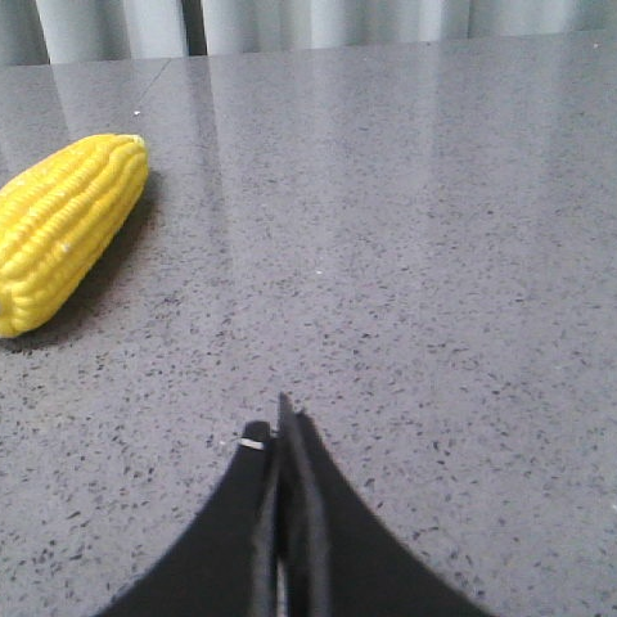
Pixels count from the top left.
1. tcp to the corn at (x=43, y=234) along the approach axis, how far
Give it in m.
Looks like 0.139m.
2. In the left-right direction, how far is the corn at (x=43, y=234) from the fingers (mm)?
That's 92mm left.
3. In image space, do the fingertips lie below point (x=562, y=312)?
Yes.
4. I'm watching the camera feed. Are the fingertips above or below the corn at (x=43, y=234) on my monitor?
The fingertips appear below the corn at (x=43, y=234) in the picture.
